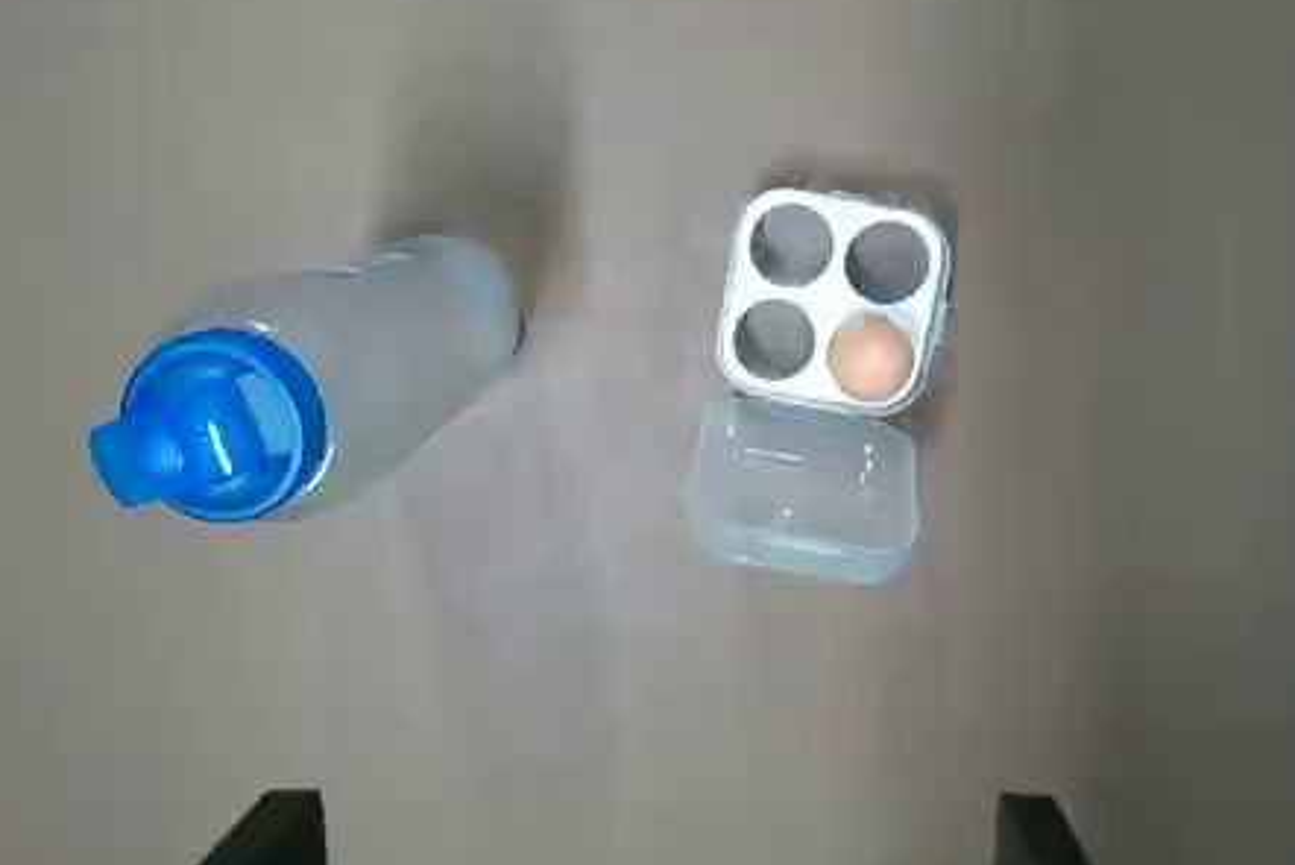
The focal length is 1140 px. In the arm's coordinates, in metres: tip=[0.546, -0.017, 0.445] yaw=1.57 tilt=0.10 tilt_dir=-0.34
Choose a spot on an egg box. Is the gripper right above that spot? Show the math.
Egg box: at (795, 262)
Going straight down, the gripper lands at: (754, 356)
Gap right in the picture ≈ 0.020 m
Gap up in the picture ≈ 0.046 m
Picture right, in the arm's axes = (cos(yaw), sin(yaw)) = (cos(1.57), sin(1.57)) = (0.001, 1.000)
Picture up, in the arm's axes = (-sin(yaw), cos(yaw)) = (-1.000, 0.001)
Move = gap right · picture right + gap up · picture up = 0.020 · (0.001, 1.000) + 0.046 · (-1.000, 0.001) = (-0.046, 0.020) m
New position = tip + move = (0.546, -0.017) + (-0.046, 0.020) = (0.500, 0.003) m
Length of the move = √((-0.046)² + 0.020²) = 0.050 m
Lined up (within 0.02 m)? 0.050 ≥ 0.02, so no
